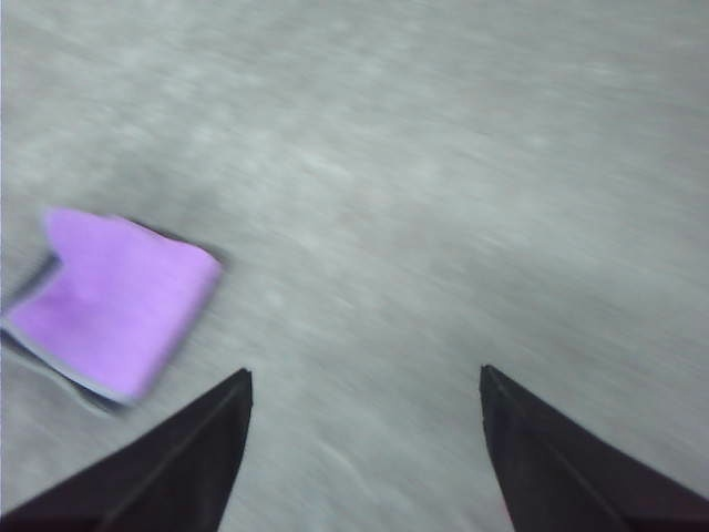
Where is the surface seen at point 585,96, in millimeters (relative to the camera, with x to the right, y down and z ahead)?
(179, -135, 407)

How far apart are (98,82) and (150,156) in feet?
0.375

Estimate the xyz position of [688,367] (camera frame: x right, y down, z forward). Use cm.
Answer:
(19.8, 6.3, 30.8)

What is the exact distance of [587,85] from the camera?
0.412 metres

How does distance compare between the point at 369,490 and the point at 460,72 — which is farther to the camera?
the point at 460,72

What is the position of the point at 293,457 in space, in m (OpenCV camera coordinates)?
(-0.043, 0.117, 0.306)

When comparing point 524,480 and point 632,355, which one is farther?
point 632,355

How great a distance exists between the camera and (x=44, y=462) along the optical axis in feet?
1.048

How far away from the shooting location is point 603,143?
386 millimetres

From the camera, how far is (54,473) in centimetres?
31.6

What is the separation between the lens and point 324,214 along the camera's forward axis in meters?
0.382

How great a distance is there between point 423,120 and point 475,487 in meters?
0.276

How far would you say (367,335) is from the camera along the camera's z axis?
1.102 feet

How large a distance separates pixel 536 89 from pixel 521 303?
192 millimetres

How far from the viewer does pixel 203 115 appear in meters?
0.439

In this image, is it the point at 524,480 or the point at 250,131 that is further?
the point at 250,131

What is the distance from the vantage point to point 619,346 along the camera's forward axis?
318 millimetres

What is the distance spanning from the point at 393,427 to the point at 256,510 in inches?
3.68

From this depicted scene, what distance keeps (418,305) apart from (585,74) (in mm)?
248

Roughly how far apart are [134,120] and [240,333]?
23.3 centimetres

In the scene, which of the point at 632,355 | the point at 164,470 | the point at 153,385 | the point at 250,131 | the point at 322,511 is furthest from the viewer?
the point at 250,131

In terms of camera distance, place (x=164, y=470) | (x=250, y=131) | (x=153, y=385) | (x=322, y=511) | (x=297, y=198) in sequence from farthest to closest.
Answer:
(x=250, y=131), (x=297, y=198), (x=153, y=385), (x=322, y=511), (x=164, y=470)

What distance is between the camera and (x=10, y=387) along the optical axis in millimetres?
345
